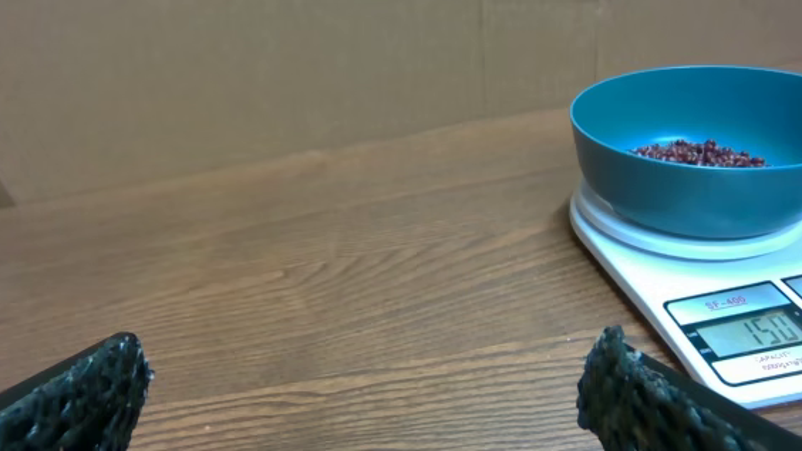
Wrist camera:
50 centimeters forward along the gripper axis — would that still leave it short of the blue bowl at (755,108)? Write 1 for yes and 0 for no.

0

I want to know the distance between the gripper fingertips and the display at (767,330). Round it. Tell me briefly.

The display at (767,330) lies roughly 27 centimeters from the fingertips.

Distance, please: fingertips to the white scale at (730,295). Round it. Use a full sentence.

Measured from the fingertips, the white scale at (730,295) is 28 centimeters away.

Where does the blue bowl at (755,108) sit, left or right, with respect to the gripper? Use a full sentence.

The side of the gripper that the blue bowl at (755,108) is on is the right.

